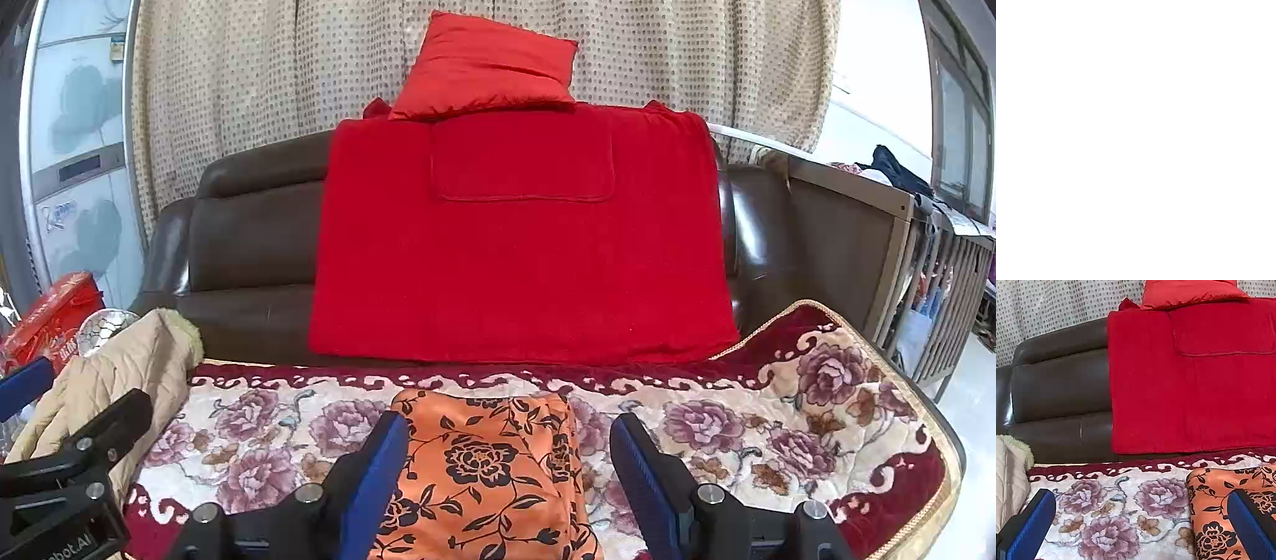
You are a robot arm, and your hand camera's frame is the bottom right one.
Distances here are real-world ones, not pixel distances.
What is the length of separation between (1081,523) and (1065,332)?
73.4cm

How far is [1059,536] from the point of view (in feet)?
1.489

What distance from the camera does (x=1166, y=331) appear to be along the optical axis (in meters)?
0.772

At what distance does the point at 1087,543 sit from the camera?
427 mm

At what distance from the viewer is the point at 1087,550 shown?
1.338ft

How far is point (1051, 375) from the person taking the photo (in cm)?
85.2

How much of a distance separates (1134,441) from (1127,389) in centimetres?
17.8

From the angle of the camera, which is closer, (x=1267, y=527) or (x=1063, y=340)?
(x=1267, y=527)

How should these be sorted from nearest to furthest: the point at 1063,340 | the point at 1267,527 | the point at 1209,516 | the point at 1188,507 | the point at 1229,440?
1. the point at 1267,527
2. the point at 1209,516
3. the point at 1188,507
4. the point at 1229,440
5. the point at 1063,340

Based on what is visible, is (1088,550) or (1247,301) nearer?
(1088,550)

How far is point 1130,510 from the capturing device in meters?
0.494

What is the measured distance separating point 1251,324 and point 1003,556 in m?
0.881

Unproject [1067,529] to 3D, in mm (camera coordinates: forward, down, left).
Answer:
(471, 256, 161)

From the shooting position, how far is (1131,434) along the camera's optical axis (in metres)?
0.734

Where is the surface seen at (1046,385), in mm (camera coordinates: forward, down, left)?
(854, -140, 358)

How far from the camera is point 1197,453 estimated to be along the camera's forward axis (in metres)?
0.698

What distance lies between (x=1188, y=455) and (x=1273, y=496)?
0.355 metres

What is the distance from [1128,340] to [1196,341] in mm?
243

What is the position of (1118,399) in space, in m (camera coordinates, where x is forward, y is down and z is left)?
(0.762, -0.070, 0.058)

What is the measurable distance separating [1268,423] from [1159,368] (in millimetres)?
411

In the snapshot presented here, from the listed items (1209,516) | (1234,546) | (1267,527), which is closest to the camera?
(1267,527)

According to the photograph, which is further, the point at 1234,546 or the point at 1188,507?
the point at 1188,507

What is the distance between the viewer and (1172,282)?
2.551 feet
